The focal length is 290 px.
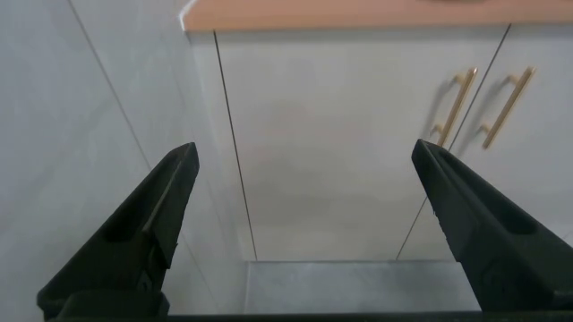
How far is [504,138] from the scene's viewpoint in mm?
474

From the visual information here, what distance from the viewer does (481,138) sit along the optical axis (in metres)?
0.473

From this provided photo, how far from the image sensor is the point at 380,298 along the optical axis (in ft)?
2.868

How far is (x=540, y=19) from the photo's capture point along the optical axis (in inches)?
13.13

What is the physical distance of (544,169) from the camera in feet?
1.716

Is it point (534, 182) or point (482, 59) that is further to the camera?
point (534, 182)

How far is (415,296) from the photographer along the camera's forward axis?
2.882 feet

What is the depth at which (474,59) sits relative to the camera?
0.378 m

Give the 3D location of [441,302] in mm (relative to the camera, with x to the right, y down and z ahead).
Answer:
(469, 413, 866)

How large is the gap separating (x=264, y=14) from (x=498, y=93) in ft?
1.138

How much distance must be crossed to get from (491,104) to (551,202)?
1.089 ft

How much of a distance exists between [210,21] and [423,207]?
55.4 cm

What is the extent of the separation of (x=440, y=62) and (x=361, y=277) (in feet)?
2.365

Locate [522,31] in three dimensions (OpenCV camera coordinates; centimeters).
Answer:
(29.1, -16.4, 35.3)

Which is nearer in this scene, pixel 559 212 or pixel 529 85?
pixel 529 85

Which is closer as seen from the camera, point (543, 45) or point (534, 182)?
point (543, 45)

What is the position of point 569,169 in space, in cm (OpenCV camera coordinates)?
(51.7, 0.8, 52.3)

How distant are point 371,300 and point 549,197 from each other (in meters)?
0.528

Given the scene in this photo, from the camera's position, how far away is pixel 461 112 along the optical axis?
438 millimetres

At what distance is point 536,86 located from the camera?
0.408 meters

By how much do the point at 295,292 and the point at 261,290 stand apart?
10.5 cm
